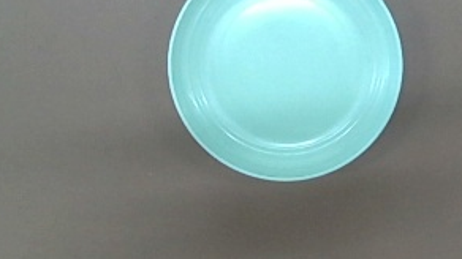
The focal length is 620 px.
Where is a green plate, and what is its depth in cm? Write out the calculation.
Position in the image: (285, 65)
Endpoints: (166, 65), (402, 65)
Size in pixels = 402 - 166 = 236 px
Actual size ≈ 19.9 cm
Distance from the camera = focal length × actual size / size in pixels = 620 × 19.9 / 236 = 52.3 cm
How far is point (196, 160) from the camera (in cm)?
55.3
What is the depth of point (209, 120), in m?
0.532
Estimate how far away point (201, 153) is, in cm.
55.2
